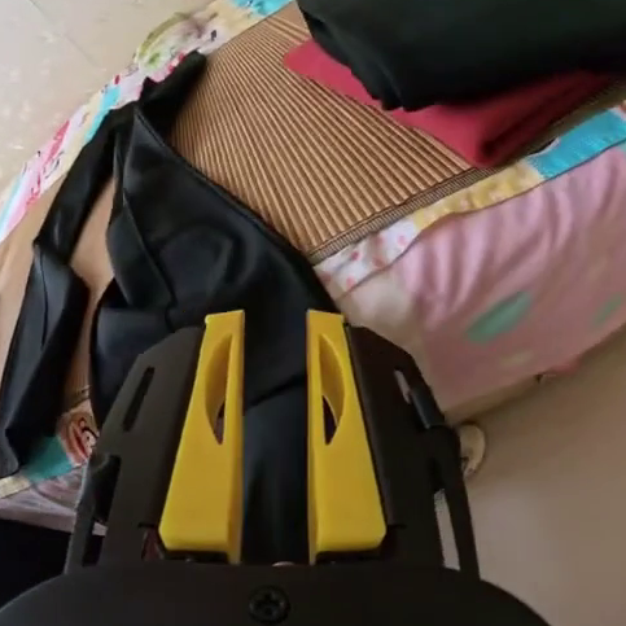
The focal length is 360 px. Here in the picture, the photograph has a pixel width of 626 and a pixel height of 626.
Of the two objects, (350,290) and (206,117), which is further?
(206,117)

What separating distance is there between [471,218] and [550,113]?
119 millimetres

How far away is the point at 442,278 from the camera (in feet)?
0.850

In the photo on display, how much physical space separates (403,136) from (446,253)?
0.131 m

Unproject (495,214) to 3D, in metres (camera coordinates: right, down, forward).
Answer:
(0.138, -0.073, 0.249)

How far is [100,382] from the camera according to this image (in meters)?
0.317

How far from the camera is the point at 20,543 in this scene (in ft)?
1.318

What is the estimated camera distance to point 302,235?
0.304m

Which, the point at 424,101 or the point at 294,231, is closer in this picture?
the point at 424,101

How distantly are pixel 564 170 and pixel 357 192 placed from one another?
6.72 inches

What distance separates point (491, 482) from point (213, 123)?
0.825 metres

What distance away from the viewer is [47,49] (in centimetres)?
106.4

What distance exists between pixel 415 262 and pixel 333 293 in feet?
0.215

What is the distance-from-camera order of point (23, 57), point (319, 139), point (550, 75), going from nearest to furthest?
point (550, 75) → point (319, 139) → point (23, 57)

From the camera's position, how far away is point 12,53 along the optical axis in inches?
39.43

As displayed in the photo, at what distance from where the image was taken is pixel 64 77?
1189mm

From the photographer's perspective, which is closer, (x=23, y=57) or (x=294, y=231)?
(x=294, y=231)

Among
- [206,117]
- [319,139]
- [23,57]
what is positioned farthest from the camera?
[23,57]

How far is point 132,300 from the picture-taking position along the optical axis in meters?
0.349

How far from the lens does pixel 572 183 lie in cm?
23.1

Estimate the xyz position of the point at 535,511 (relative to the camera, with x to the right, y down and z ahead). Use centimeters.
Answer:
(44.9, 37.9, 57.9)

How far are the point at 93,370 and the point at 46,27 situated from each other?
1.710 metres

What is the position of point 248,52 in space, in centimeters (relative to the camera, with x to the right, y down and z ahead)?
(-11.7, -52.9, 61.8)
